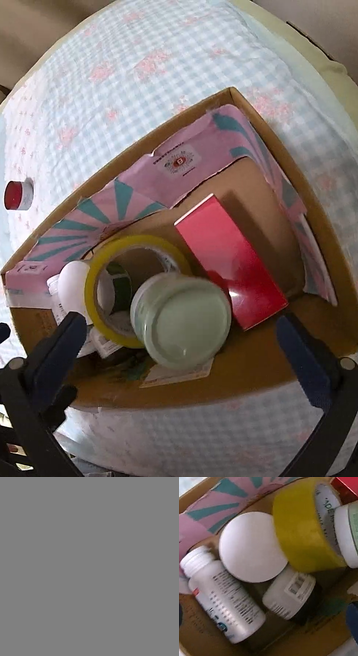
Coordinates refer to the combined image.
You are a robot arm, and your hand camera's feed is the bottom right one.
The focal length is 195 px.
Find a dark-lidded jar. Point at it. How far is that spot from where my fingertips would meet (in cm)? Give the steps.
Where the fingertips would meet: at (265, 598), depth: about 13.1 cm
Dark-lidded jar: at (291, 594), depth: about 17.3 cm
Forward = object depth - fingertip depth = 17.3 - 13.1 = 4.2 cm
Right of the fingertips: about 2.4 cm
Down from the fingertips: about 0.9 cm
Straight-line distance = sqrt(forward^2 + right^2 + down^2) = sqrt(4.2^2 + 2.4^2 + 0.9^2) = 4.9 cm
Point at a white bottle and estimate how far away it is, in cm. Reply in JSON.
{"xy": [222, 594], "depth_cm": 17.2}
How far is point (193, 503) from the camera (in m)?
0.157
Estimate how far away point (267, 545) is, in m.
0.171
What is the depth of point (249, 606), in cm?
18.3
